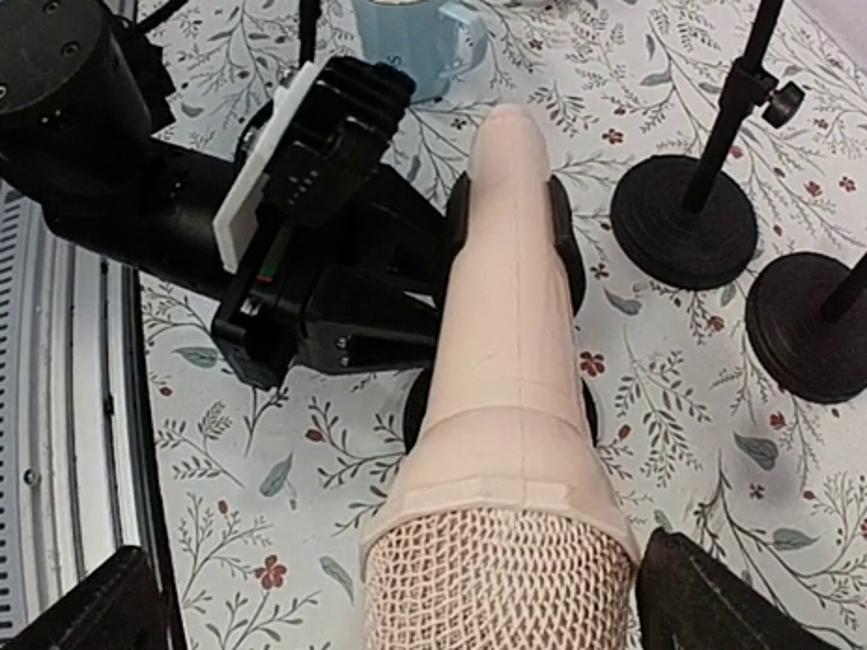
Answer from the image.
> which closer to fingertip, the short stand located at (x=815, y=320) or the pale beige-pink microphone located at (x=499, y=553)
pale beige-pink microphone
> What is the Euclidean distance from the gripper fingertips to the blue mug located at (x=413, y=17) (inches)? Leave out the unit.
15.7
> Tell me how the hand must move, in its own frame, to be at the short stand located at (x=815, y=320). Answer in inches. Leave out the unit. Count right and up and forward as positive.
10.9, -4.0, 9.4
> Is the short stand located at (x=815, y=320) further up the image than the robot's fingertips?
yes
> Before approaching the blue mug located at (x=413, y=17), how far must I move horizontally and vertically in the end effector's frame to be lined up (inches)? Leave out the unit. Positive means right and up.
0.6, 2.2
